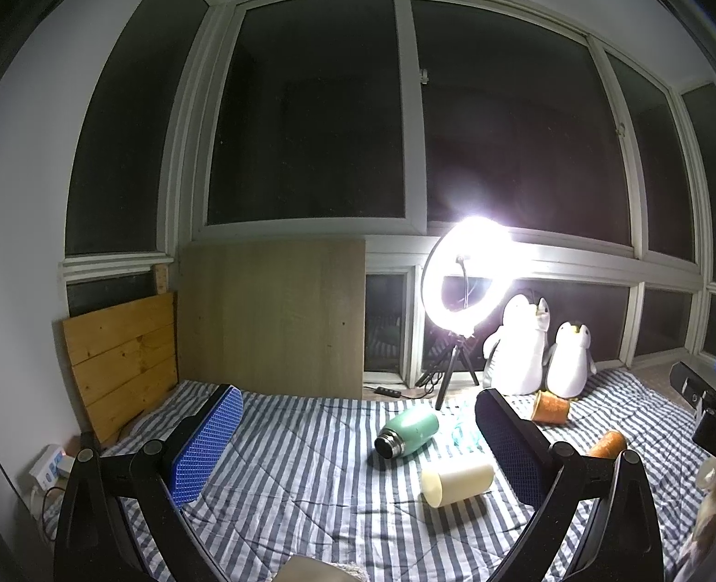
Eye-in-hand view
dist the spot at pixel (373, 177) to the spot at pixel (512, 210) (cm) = 42.2
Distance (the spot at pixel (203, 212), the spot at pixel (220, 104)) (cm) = 39.1
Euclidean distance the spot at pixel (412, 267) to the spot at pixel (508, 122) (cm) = 58.5
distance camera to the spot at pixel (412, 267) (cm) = 73.2
